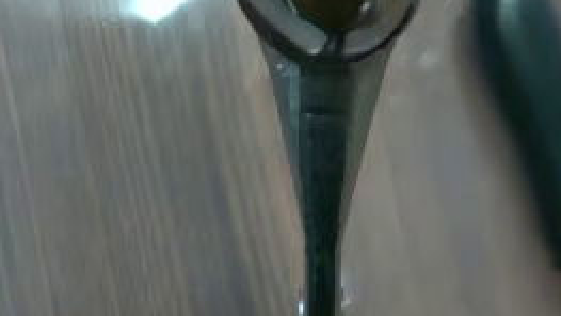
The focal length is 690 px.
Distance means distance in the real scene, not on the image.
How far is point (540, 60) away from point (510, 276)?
0.185 ft

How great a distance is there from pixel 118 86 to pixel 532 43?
10.1 centimetres

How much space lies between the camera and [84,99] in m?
0.173

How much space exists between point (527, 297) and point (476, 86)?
0.185ft

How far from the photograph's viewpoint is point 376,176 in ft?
0.580

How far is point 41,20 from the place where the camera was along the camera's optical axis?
173 mm

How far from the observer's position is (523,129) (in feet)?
0.542

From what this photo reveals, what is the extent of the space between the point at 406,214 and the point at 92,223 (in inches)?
3.06

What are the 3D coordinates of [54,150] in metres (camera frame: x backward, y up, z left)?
(-0.171, 0.002, 0.055)

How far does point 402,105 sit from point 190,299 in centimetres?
7.2

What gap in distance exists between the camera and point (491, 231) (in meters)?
0.178

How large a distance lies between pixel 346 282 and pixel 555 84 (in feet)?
0.229

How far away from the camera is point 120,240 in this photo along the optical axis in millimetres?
170

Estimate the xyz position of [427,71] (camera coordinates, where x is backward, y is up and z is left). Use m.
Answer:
(-0.180, 0.023, -0.039)

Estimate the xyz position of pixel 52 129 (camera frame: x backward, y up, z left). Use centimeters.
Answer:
(-17.1, 0.7, 5.5)

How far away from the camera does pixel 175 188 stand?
0.565ft

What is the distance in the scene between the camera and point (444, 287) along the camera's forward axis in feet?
0.576

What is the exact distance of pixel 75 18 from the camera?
0.174 m
